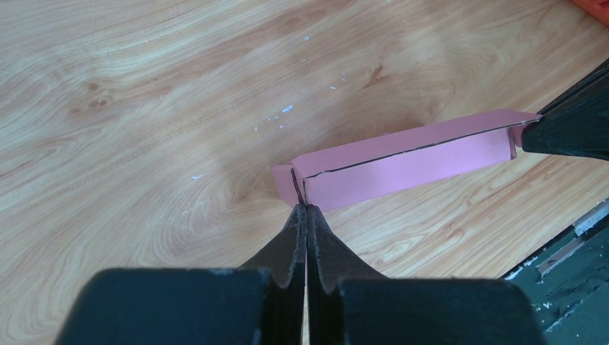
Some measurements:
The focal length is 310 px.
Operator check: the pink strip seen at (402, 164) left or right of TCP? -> Looks like right.
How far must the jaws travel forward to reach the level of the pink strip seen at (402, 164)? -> Roughly 2 centimetres ahead of the tips.
